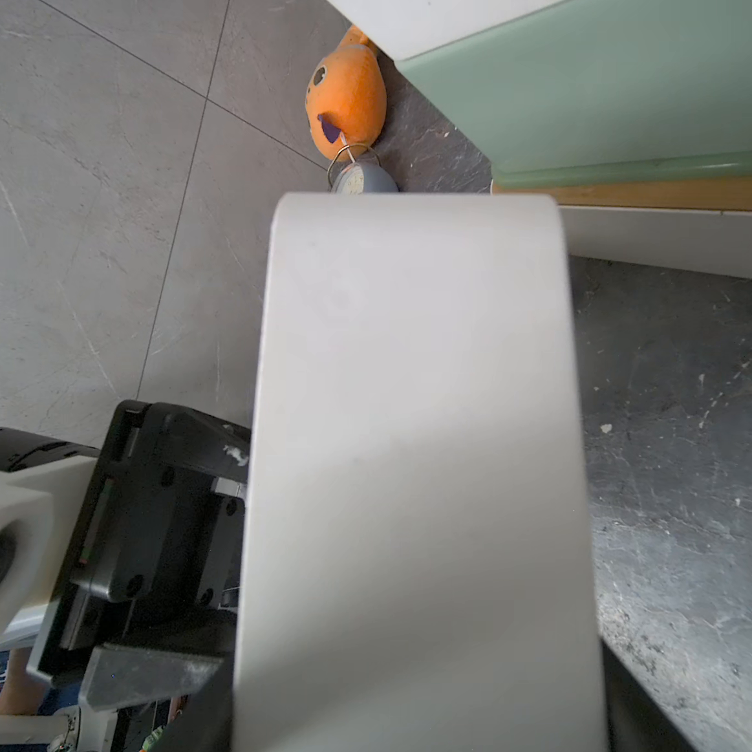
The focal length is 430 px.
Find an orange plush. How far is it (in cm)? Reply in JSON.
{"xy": [346, 98], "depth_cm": 51.5}
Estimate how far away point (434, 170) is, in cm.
49.0
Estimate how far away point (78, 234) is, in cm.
56.4
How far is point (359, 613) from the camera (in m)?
0.072
